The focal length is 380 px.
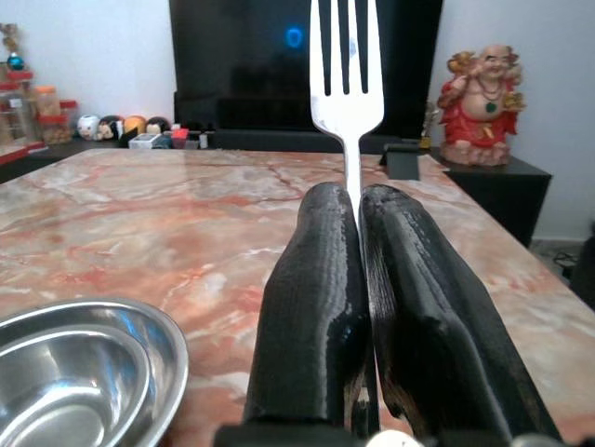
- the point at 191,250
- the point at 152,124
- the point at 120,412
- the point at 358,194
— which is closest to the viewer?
the point at 358,194

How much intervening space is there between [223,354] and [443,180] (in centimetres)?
60.6

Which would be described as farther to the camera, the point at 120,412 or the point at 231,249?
the point at 231,249

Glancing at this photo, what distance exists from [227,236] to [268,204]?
0.127 m

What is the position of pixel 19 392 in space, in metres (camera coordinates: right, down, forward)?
(-0.176, 0.109, 0.239)

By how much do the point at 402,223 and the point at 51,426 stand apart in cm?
26.3

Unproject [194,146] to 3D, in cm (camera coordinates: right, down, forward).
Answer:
(-40.7, -28.9, 149.2)

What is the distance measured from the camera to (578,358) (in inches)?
12.20

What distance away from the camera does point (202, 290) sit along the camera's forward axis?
38.6 cm

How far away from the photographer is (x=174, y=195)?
646 mm

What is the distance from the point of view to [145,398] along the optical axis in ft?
0.724

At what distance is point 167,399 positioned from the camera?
21.3 cm

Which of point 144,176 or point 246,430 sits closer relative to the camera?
point 246,430

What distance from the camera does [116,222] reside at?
0.540 meters

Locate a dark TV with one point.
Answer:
[280,55]

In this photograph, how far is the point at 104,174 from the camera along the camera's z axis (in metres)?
0.756

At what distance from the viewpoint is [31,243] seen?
1.556 ft
